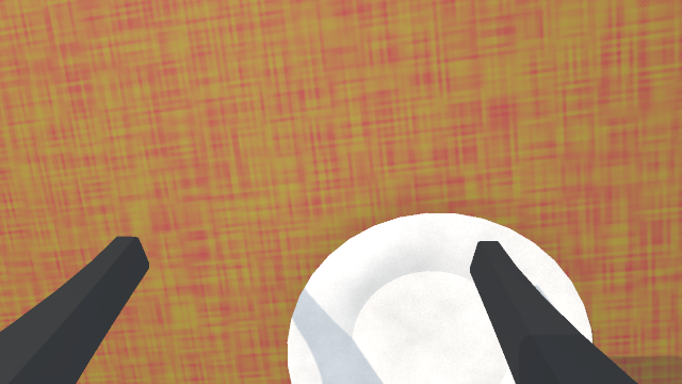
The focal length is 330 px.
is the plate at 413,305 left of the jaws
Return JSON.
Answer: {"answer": false}
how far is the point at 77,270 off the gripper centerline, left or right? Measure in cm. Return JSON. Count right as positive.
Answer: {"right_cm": -14.5}
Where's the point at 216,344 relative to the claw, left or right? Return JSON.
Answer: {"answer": "left"}
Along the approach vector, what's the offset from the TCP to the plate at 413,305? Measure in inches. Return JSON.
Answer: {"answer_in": 1.4}
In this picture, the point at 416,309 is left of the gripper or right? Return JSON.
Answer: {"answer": "right"}
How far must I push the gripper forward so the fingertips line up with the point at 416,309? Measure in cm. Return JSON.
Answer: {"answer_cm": 3.5}
